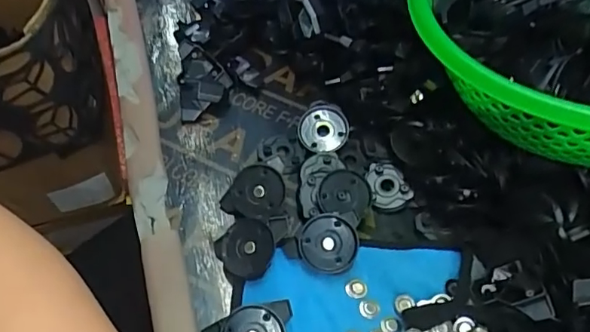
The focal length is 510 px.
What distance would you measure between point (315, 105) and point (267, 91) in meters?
0.054

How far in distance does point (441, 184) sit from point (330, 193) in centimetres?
8.3

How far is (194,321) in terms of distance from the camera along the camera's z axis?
358 mm

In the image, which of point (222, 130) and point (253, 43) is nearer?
point (222, 130)

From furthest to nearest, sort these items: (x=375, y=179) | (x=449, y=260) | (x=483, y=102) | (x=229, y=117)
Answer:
(x=229, y=117), (x=375, y=179), (x=449, y=260), (x=483, y=102)

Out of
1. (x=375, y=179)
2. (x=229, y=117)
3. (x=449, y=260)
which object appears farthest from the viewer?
(x=229, y=117)

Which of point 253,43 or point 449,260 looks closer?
point 449,260

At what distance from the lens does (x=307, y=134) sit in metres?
0.451

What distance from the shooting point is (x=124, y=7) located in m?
0.564

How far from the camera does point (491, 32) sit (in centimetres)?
35.3

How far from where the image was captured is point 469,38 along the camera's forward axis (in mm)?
354

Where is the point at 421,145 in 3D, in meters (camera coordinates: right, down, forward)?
(0.103, -0.016, 0.434)

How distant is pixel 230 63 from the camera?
1.619ft

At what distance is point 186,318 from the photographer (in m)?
0.358

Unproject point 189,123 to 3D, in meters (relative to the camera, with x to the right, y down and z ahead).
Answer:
(-0.097, -0.039, 0.466)

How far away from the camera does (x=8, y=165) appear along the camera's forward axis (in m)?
0.575

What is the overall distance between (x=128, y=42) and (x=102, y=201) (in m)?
0.265

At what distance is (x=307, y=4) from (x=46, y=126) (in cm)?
32.1

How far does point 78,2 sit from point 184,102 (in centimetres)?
26.6

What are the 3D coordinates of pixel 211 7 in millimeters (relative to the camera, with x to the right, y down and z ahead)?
(-88, -165, 540)

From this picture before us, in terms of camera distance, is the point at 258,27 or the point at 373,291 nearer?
the point at 373,291

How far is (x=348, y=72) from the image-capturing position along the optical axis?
46.4cm

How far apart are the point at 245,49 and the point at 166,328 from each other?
11.24 inches
